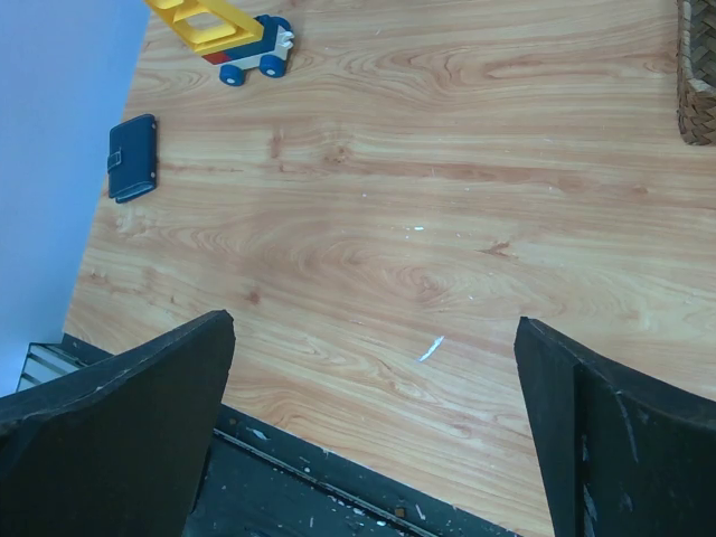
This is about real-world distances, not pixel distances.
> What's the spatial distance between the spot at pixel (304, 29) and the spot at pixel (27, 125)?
roughly 16.3 inches
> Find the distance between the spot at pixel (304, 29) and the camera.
roughly 21.5 inches
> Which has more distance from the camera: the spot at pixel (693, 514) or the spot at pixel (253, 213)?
the spot at pixel (253, 213)
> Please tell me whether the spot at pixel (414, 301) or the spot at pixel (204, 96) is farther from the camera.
the spot at pixel (204, 96)
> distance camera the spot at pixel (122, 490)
roughly 3.6 inches
